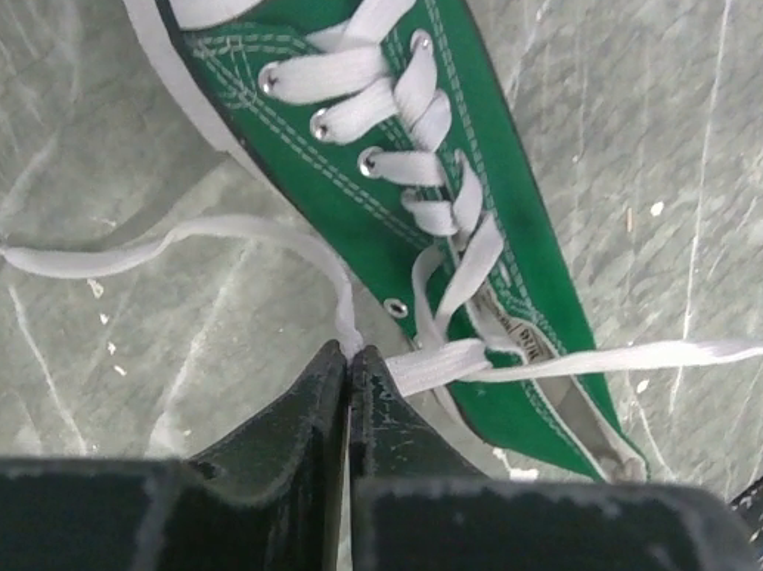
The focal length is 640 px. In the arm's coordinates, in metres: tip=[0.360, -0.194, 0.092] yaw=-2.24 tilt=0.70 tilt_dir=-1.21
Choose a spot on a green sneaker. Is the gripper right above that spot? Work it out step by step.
Green sneaker: pixel (309, 36)
Spot straight below the gripper: (265, 259)
Gap right in the image ≈ 0.002 m
Gap up in the image ≈ 0.072 m
Image right, in the arm's axes = (cos(yaw), sin(yaw)) = (cos(-2.24), sin(-2.24)) = (-0.620, -0.784)
Image up, in the arm's axes = (-sin(yaw), cos(yaw)) = (0.784, -0.620)
Move = gap right × image right + gap up × image up = 0.002 × (-0.620, -0.784) + 0.072 × (0.784, -0.620) = (0.055, -0.046) m
Goal = tip + move = (0.360, -0.194) + (0.055, -0.046) = (0.415, -0.240) m
Distance to move = √(0.055² + (-0.046)²) = 0.072 m
Lined up (within 0.02 m)? 0.072 ≥ 0.02, so no
